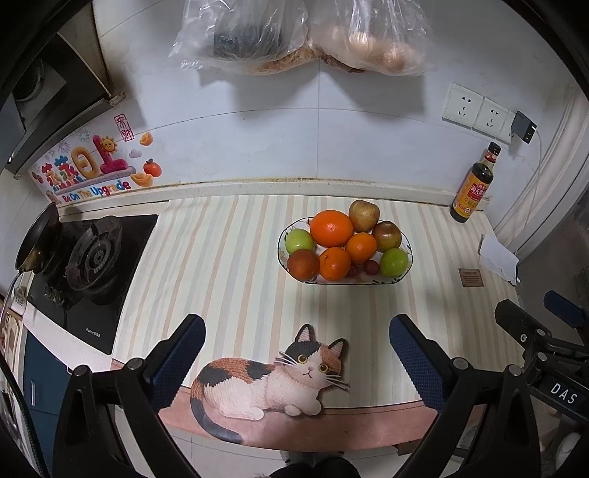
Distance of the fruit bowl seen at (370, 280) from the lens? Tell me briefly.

In camera coordinates, the fruit bowl seen at (370, 280) has a depth of 16.0 inches.

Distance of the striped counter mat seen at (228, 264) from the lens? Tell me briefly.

In camera coordinates, the striped counter mat seen at (228, 264) has a depth of 17.9 inches.

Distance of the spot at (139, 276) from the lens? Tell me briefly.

In camera coordinates, the spot at (139, 276) has a depth of 17.4 inches.

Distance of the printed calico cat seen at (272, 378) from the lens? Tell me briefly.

In camera coordinates, the printed calico cat seen at (272, 378) has a depth of 13.0 inches.

